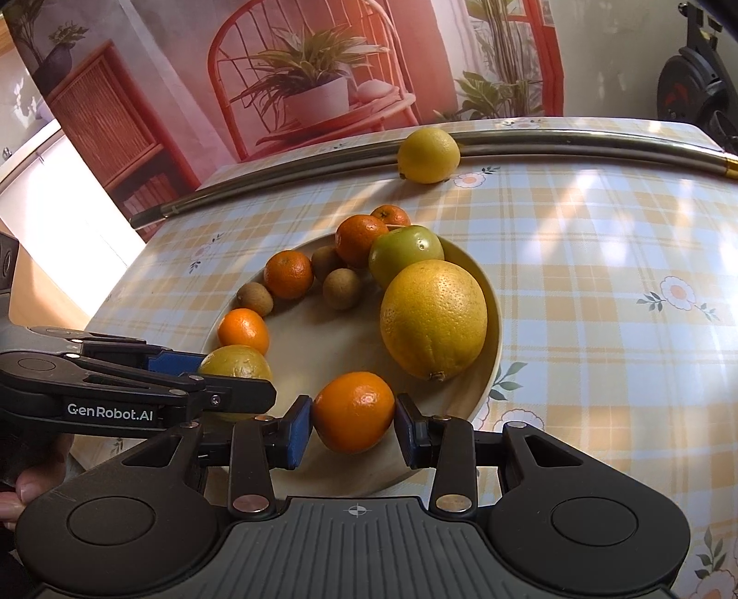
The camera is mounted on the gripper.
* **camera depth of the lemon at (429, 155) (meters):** 0.280
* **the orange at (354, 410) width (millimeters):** 34
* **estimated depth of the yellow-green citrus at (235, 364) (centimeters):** 18.3
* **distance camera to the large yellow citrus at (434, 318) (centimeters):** 15.0
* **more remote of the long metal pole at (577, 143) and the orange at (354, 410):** long metal pole
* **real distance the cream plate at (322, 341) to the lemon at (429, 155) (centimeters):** 19.5
